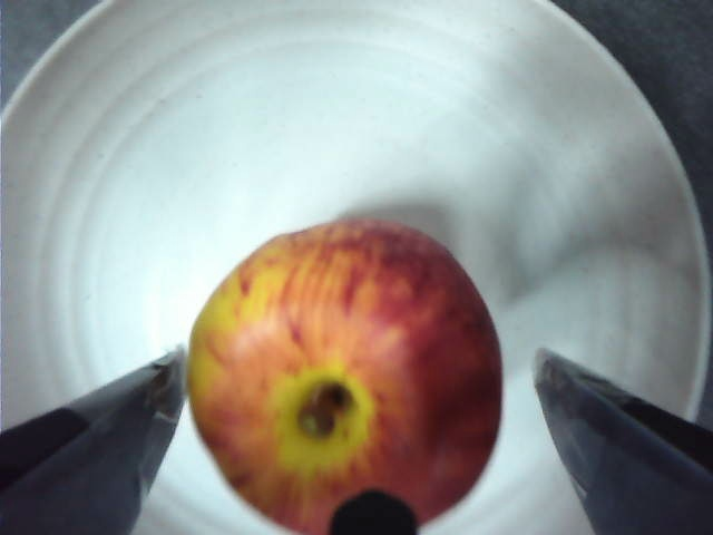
With x growing to the right, is centre_x minus the plate at (167, 167)'s x less than zero?
no

To move the plate at (167, 167) closer to the middle of the picture, which way would it have to go, left or right?
right

